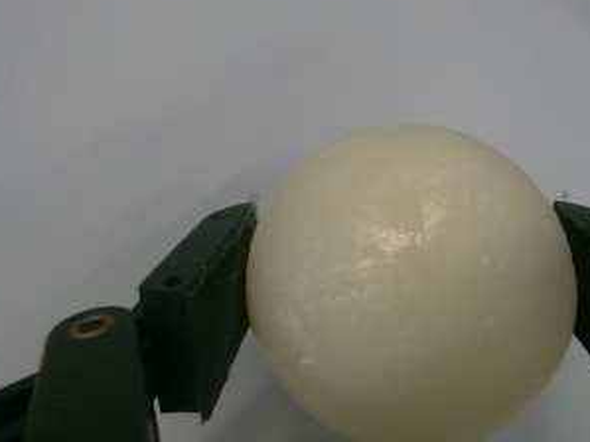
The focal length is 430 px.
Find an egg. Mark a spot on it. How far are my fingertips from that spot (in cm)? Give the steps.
Where the fingertips would meet: at (395, 233), depth ≈ 11.4 cm
Egg: at (413, 287), depth ≈ 7.2 cm
Forward = object depth - fingertip depth = 7.2 - 11.4 = -4.2 cm
Right of the fingertips ≈ -0.1 cm
Down from the fingertips ≈ 0.6 cm
Distance = √(forward² + right² + down²) = √((-4.2)² + (-0.1)² + 0.6²) = 4.2 cm
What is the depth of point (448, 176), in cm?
8.0
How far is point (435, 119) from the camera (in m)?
0.158
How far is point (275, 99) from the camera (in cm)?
15.7
